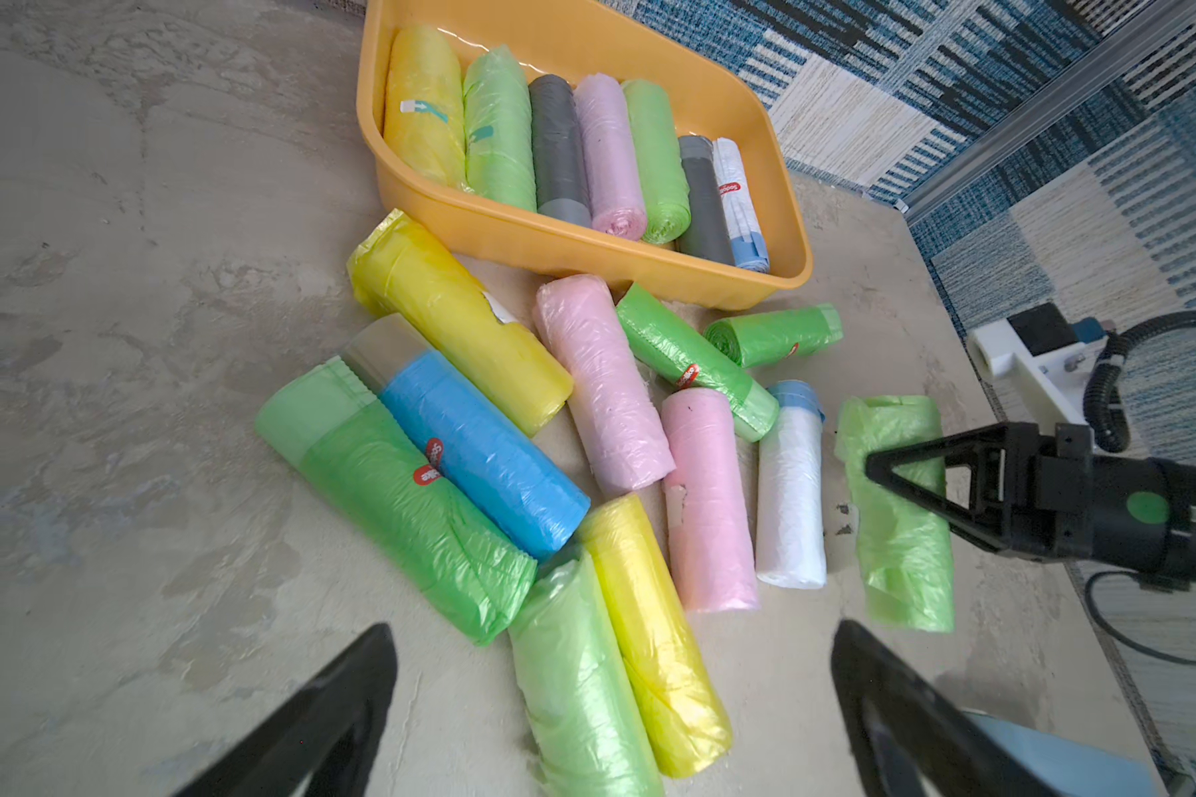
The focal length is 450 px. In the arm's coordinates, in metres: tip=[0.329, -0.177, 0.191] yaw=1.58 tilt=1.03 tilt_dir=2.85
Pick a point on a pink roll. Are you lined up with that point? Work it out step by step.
Pink roll: at (711, 546)
Going straight down, the gripper lands at: (485, 639)
Gap right in the picture ≈ 0.125 m
Gap up in the picture ≈ 0.046 m
Picture right, in the arm's axes = (cos(yaw), sin(yaw)) = (cos(1.58), sin(1.58)) = (-0.009, 1.000)
Picture up, in the arm's axes = (-sin(yaw), cos(yaw)) = (-1.000, -0.009)
Move = gap right × picture right + gap up × picture up = 0.125 × (-0.009, 1.000) + 0.046 × (-1.000, -0.009) = (-0.047, 0.125) m
Goal = tip + move = (0.329, -0.177) + (-0.047, 0.125) = (0.282, -0.052) m
Length of the move = √((-0.047)² + 0.125²) = 0.134 m
Lined up (within 0.02 m)? 0.134 ≥ 0.02, so no
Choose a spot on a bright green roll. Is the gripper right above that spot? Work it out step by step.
Bright green roll: at (666, 344)
Going straight down, the gripper lands at: (485, 639)
Gap right in the picture ≈ 0.103 m
Gap up in the picture ≈ 0.175 m
Picture right, in the arm's axes = (cos(yaw), sin(yaw)) = (cos(1.58), sin(1.58)) = (-0.009, 1.000)
Picture up, in the arm's axes = (-sin(yaw), cos(yaw)) = (-1.000, -0.009)
Move = gap right × picture right + gap up × picture up = 0.103 × (-0.009, 1.000) + 0.175 × (-1.000, -0.009) = (-0.176, 0.101) m
Goal = tip + move = (0.329, -0.177) + (-0.176, 0.101) = (0.153, -0.076) m
Length of the move = √((-0.176)² + 0.101²) = 0.203 m
Lined up (within 0.02 m)? 0.203 ≥ 0.02, so no
